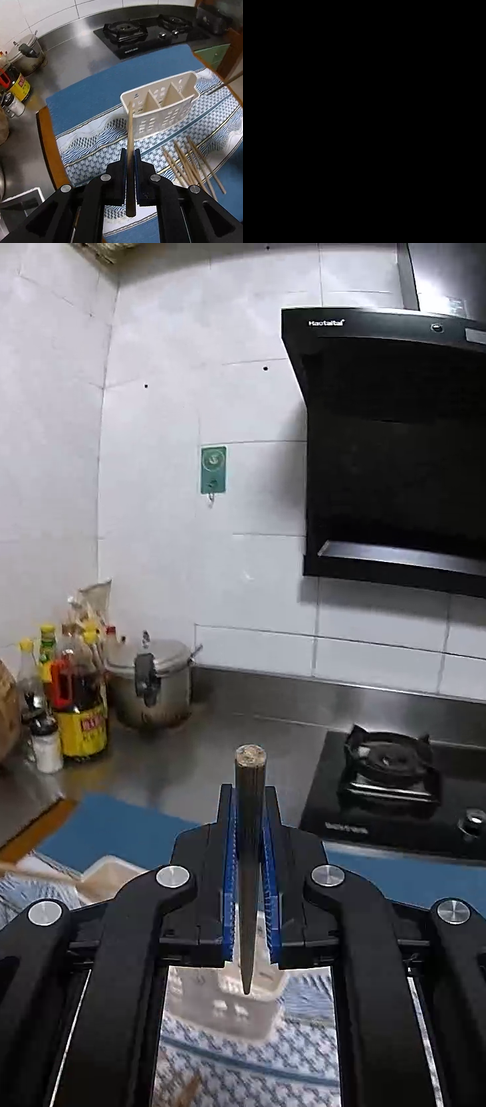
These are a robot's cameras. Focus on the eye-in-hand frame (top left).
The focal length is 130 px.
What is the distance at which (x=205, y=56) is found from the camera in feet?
2.317

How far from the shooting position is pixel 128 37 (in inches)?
23.88

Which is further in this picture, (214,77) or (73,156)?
(214,77)

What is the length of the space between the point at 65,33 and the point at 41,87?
0.438 meters

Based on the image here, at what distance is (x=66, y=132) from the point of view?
385mm

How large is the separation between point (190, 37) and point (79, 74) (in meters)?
0.746

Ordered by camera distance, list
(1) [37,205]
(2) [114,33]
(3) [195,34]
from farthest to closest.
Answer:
(3) [195,34] → (2) [114,33] → (1) [37,205]

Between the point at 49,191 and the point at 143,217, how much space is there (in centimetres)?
29.6

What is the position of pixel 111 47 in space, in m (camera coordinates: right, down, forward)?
(-0.057, -0.389, 0.596)

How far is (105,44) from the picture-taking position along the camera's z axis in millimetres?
613

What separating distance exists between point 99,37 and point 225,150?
85.7 centimetres

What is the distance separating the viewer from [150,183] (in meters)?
0.074

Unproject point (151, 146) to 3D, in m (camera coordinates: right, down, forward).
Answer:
(0.082, 0.070, 0.344)

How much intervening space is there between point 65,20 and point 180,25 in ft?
2.628

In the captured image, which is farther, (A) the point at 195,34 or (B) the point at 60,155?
(A) the point at 195,34

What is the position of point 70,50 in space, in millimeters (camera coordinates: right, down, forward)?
(-306, -408, 626)

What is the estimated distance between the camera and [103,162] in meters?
0.335

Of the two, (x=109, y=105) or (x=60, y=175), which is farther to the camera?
(x=109, y=105)

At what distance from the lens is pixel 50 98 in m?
0.432

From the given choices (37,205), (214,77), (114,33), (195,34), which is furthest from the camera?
(195,34)

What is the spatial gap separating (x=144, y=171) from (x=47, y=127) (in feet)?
1.395

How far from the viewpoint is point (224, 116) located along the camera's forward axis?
0.357 metres

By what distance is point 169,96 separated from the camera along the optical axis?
0.308m
